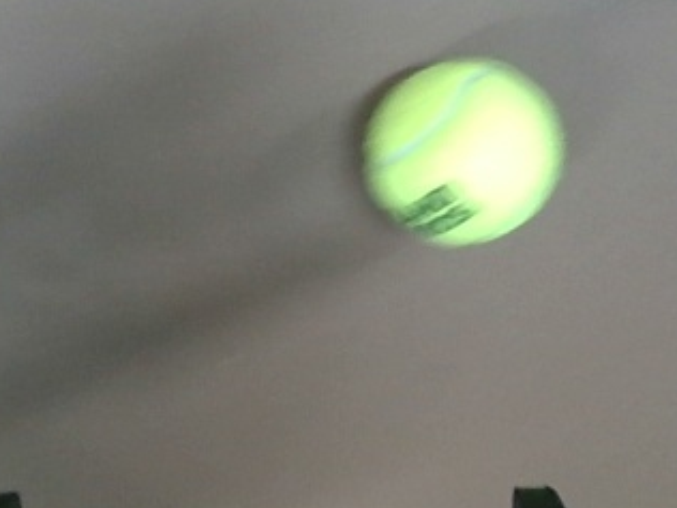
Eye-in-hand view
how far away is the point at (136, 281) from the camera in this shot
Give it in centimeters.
Seen from the camera, the point at (136, 281) lies at a depth of 34.8 cm.
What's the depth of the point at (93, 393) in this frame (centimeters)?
Along the camera's viewing axis, the point at (93, 393) is 36.4 cm out.
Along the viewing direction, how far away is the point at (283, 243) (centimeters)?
Along the camera's viewing axis, the point at (283, 243) is 34.9 cm out.
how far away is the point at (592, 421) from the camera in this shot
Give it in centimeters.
The distance from the camera to the point at (592, 421) is 40.1 cm.
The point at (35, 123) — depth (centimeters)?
The point at (35, 123) is at a depth of 31.8 cm.
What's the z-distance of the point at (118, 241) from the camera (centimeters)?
Seen from the camera, the point at (118, 241) lies at a depth of 34.0 cm.
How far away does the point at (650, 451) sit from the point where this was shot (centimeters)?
The point at (650, 451) sits 41.2 cm from the camera.
